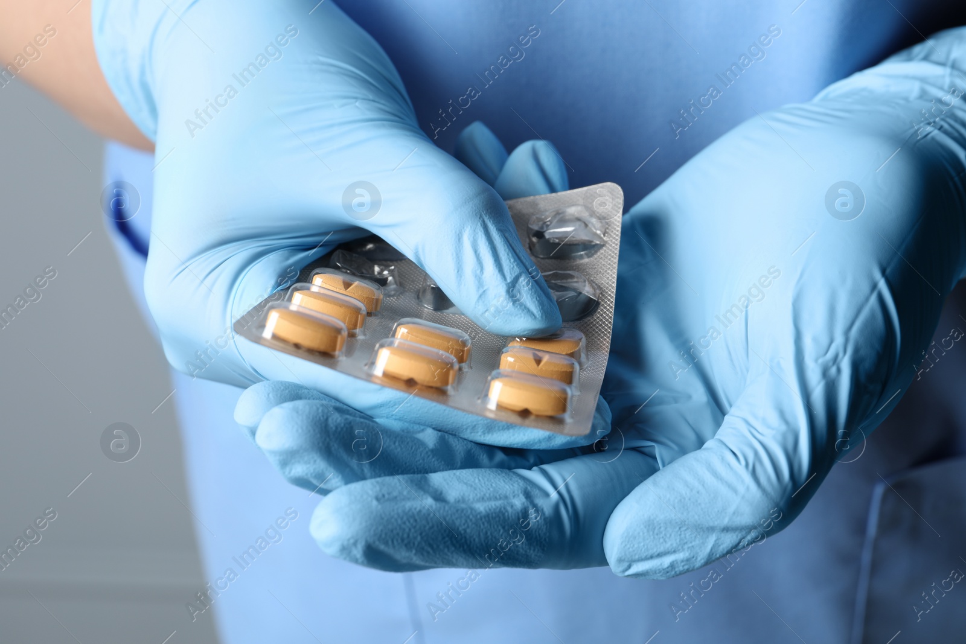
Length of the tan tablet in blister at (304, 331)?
Approximately 16 millimetres

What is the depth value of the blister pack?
Approximately 161 millimetres

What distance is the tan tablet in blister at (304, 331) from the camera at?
Approximately 157 millimetres

